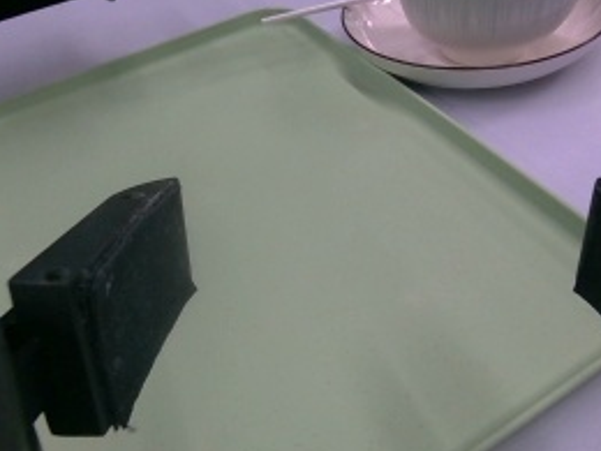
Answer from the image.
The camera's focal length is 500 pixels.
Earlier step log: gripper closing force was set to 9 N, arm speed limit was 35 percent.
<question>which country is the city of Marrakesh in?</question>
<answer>Morocco</answer>
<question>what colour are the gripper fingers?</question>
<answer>Black</answer>
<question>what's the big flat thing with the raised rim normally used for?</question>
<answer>Carrying or serving items</answer>
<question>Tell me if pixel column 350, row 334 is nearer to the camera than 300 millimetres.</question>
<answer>yes</answer>
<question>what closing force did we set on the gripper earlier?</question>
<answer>The gripper closing force was set to 9 N.</answer>
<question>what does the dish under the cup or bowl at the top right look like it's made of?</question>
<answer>Glazed ceramic</answer>
